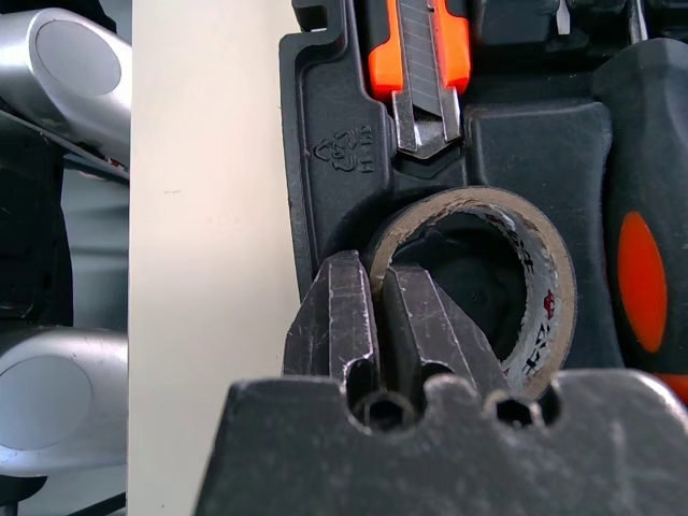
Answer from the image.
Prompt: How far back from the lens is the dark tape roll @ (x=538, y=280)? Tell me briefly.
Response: About 10.5cm.

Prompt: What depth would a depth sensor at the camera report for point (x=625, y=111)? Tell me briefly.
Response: Approximately 10.7cm.

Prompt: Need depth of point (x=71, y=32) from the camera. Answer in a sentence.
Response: It's about 30.2cm away.

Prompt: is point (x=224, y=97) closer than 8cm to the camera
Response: nope

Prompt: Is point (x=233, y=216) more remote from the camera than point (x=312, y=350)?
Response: yep

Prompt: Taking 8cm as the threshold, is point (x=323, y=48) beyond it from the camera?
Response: yep

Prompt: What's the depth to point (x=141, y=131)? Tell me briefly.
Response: 14.3cm or so.

